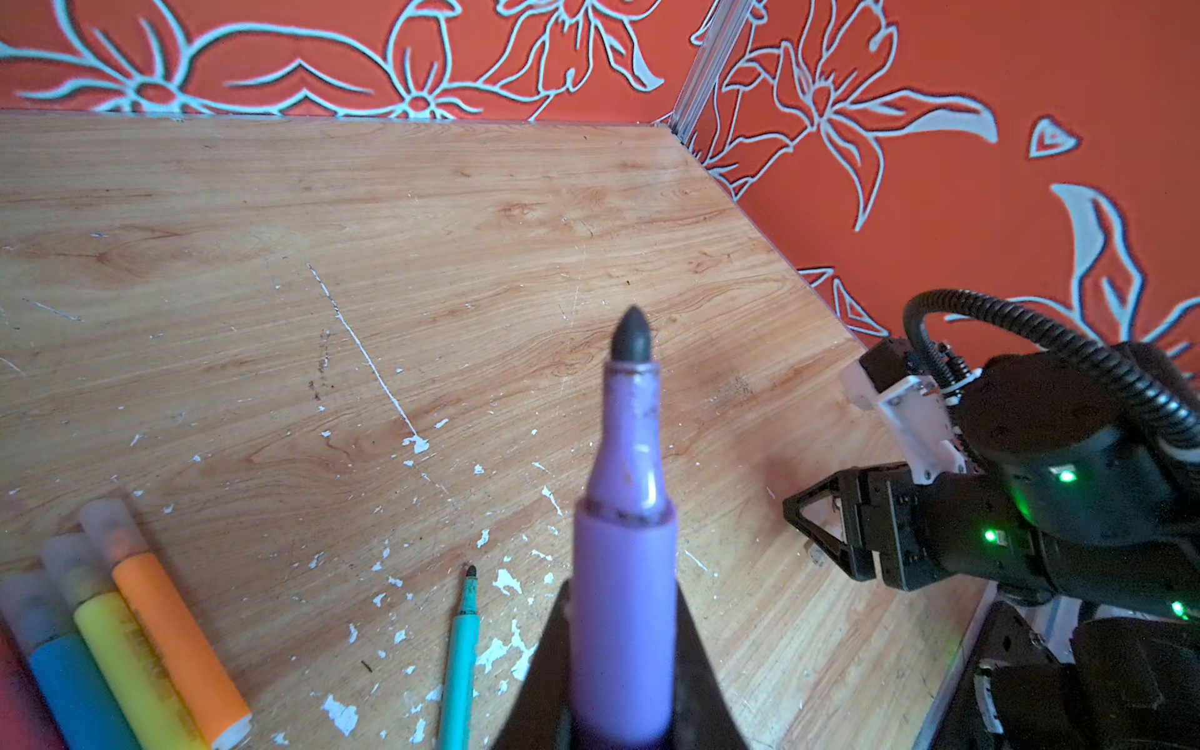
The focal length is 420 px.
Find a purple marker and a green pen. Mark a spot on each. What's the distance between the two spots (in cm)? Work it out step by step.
Purple marker: pixel (627, 524), depth ≈ 5.5 cm
Green pen: pixel (464, 629), depth ≈ 23.9 cm
Difference across the image ≈ 14.9 cm
Depth difference = 23.9 - 5.5 = 18.4 cm
Straight-line distance = sqrt(difference across the image^2 + depth difference^2) = sqrt(14.9^2 + 18.4^2) = 23.7 cm
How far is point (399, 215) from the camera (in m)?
0.406
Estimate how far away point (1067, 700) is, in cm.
29.3
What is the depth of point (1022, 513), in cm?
19.8
